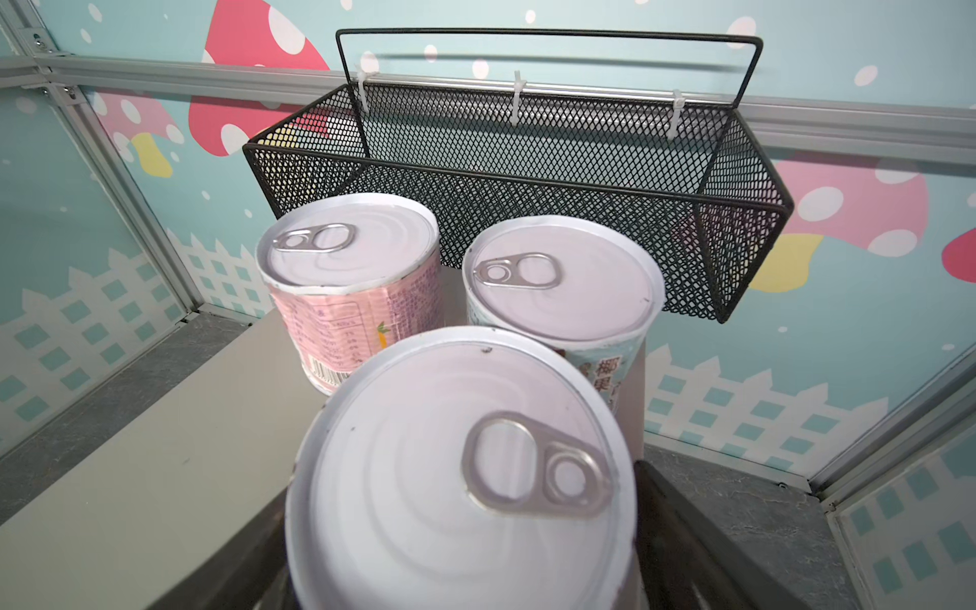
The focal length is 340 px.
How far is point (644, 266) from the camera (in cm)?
13.3
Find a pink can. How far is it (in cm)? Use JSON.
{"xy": [351, 252], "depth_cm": 14.1}
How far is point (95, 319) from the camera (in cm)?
62.2
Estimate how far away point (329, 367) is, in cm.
14.7
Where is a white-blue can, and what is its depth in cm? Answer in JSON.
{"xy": [560, 282], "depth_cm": 12.8}
